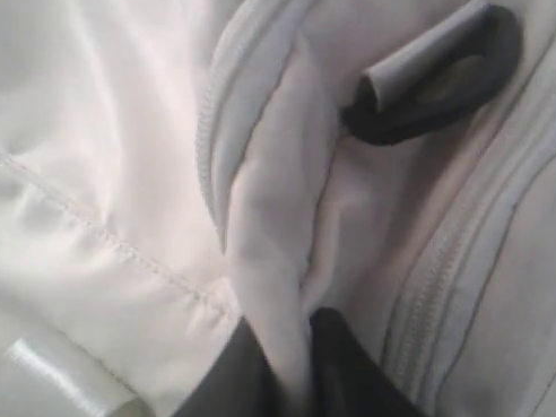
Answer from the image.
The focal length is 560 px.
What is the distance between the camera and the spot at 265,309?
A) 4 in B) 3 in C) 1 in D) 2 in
A) 4 in
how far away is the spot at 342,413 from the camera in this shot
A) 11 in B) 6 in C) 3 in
C) 3 in
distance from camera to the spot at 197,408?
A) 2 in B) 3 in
B) 3 in
